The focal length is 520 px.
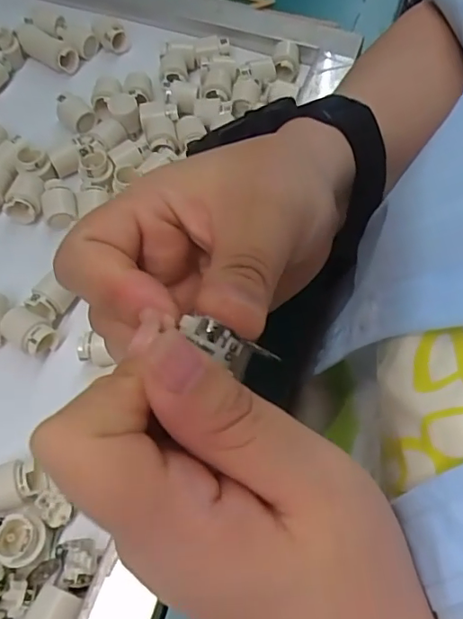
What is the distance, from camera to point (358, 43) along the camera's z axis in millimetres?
400

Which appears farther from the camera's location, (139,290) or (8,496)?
(8,496)

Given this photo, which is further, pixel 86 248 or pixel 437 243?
pixel 437 243

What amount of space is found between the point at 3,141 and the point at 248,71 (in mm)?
178

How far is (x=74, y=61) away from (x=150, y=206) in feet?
0.946

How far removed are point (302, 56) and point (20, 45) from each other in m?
0.216

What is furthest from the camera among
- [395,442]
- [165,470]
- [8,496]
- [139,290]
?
[8,496]

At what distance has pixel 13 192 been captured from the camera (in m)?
0.321

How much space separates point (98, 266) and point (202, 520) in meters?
0.076

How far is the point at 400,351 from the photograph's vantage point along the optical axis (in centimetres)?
18.3

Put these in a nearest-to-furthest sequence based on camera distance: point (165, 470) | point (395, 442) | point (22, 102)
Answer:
1. point (165, 470)
2. point (395, 442)
3. point (22, 102)

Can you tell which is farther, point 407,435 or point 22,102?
point 22,102

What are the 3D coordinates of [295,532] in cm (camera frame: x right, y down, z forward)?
(1.5, 5.2, 12.3)

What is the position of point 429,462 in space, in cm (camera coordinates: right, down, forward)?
(5.8, 4.5, 15.4)

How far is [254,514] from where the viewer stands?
0.124 m

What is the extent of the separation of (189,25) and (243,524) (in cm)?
40.2

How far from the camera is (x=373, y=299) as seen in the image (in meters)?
0.207

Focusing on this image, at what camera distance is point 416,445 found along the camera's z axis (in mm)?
162

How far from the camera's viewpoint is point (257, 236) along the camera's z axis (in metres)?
0.161

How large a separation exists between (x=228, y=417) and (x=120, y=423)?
25 millimetres

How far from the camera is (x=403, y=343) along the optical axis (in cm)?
18.3

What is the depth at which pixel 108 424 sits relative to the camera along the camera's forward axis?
11.9 cm

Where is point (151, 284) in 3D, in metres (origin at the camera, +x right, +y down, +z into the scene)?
(-0.023, -0.007, 0.151)
